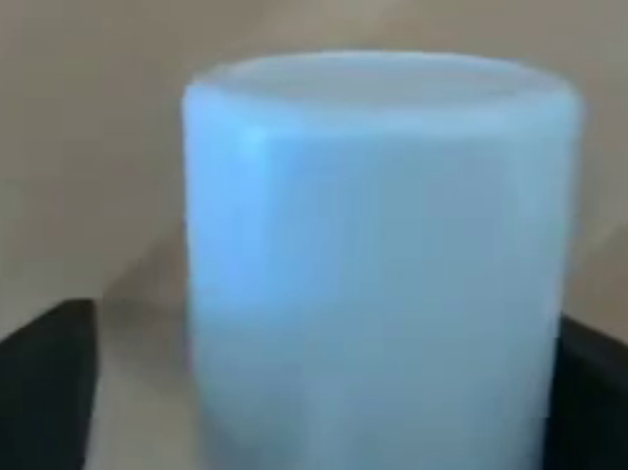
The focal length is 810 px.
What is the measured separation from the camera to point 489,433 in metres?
0.083

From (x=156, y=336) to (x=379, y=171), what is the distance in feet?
0.190

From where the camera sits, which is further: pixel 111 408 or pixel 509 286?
pixel 111 408

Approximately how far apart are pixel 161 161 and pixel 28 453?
1.74 inches

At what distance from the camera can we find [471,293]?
0.076 m

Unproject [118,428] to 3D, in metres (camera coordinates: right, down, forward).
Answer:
(-0.029, 0.029, 0.120)

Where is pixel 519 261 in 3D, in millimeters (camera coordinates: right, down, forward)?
(19, 2, 78)

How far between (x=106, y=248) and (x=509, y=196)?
5.9 centimetres

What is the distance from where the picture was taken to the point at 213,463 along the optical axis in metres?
0.087

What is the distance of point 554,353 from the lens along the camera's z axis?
93mm

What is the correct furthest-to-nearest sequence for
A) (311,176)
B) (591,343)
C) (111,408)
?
1. (111,408)
2. (591,343)
3. (311,176)

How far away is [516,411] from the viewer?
0.278 feet

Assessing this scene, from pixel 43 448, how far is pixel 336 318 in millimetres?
34

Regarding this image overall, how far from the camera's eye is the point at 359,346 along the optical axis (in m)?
0.075

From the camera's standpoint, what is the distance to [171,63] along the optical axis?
0.104 metres

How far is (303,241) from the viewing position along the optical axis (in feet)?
0.237

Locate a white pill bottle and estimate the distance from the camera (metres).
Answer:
(376,313), 0.074 metres
